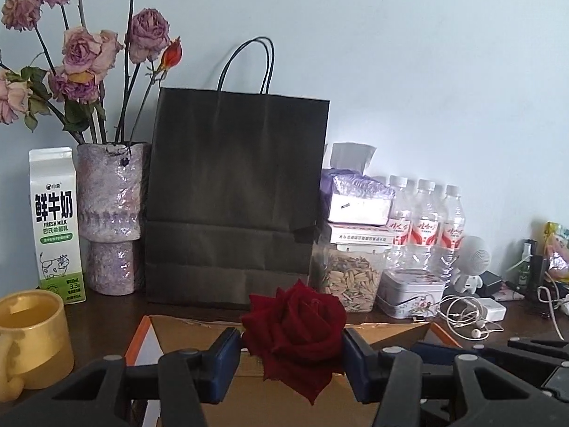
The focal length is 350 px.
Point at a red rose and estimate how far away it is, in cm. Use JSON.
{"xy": [295, 341], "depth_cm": 13.4}
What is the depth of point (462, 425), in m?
0.058
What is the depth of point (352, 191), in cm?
48.9
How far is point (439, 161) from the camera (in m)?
0.633
